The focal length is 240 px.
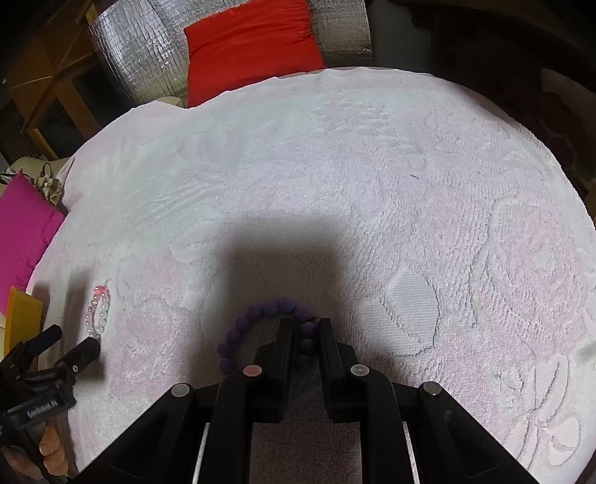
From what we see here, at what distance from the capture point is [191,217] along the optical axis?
0.184 m

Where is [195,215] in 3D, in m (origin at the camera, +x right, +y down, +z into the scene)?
(-0.085, -0.023, 0.185)

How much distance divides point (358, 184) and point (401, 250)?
6.1 cm

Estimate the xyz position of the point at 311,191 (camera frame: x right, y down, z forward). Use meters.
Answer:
(0.010, -0.037, 0.171)

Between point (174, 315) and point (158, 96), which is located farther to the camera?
point (158, 96)

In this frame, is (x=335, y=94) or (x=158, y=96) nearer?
(x=335, y=94)

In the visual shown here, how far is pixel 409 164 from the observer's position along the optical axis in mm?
170

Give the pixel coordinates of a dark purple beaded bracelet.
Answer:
(256, 316)

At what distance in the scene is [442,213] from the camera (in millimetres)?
139

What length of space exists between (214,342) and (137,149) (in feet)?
1.477

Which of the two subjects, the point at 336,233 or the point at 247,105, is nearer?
the point at 336,233

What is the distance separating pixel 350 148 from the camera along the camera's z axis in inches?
7.63

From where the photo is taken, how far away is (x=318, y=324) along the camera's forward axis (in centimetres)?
11.1

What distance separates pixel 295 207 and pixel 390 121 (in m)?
0.150

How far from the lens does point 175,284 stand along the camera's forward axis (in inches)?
5.92

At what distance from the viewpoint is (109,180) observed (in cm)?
35.0

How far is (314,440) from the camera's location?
0.273 ft

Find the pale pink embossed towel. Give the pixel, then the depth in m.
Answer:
(376,178), 0.167 m

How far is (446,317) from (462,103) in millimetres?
307
